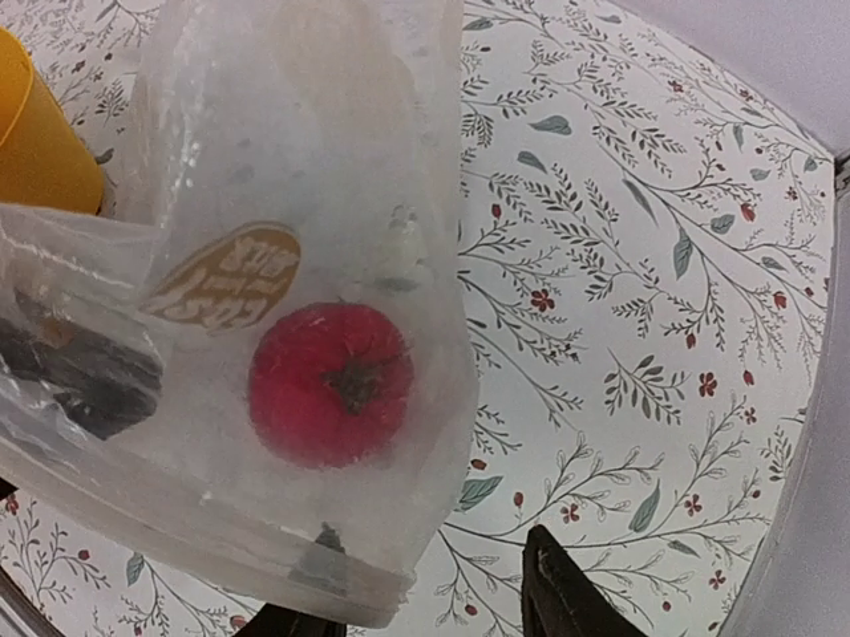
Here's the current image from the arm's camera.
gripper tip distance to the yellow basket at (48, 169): 29 cm.
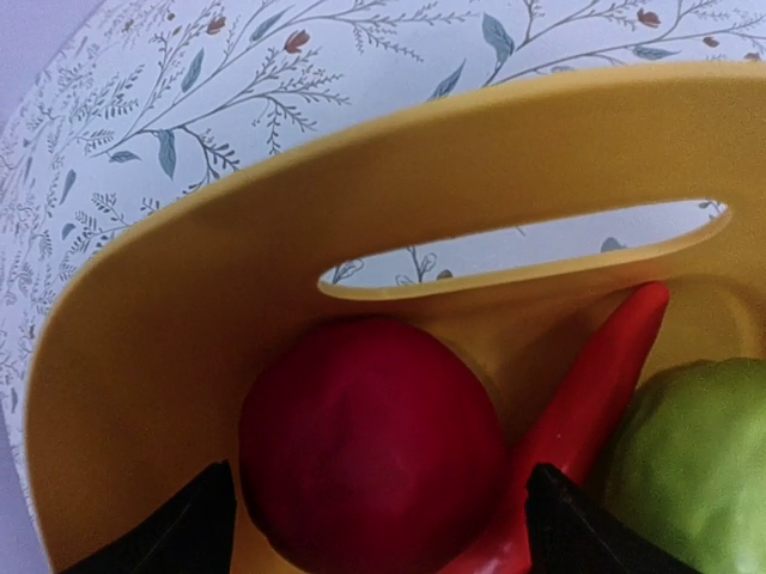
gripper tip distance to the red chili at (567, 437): 6 cm.
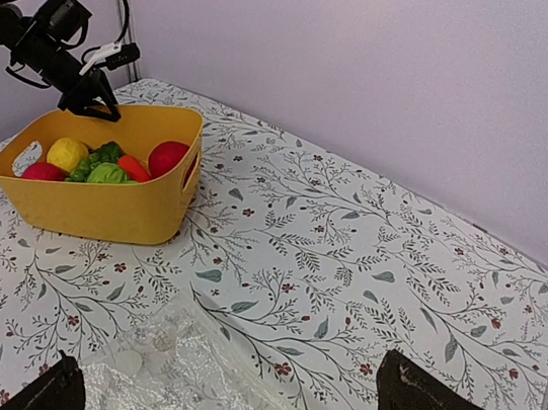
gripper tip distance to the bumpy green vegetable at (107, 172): 43 cm.
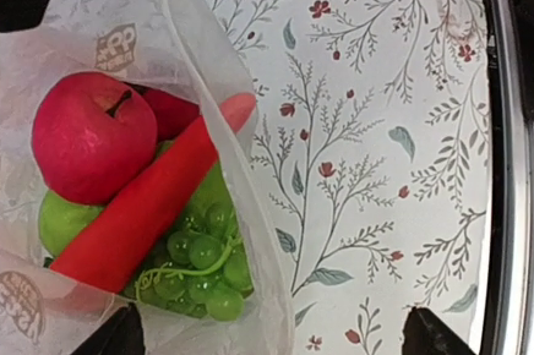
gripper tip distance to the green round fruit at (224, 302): 11 cm.
